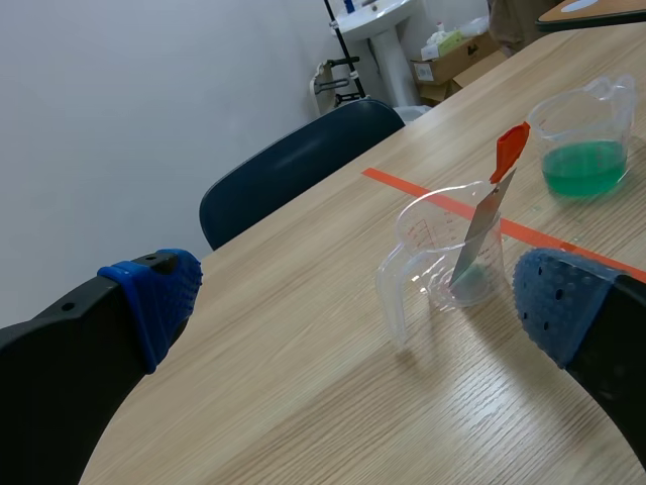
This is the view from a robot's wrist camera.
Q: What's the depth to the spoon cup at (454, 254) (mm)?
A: 315
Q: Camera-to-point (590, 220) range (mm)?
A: 386
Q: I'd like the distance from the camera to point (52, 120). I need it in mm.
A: 931
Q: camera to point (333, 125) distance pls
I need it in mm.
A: 759
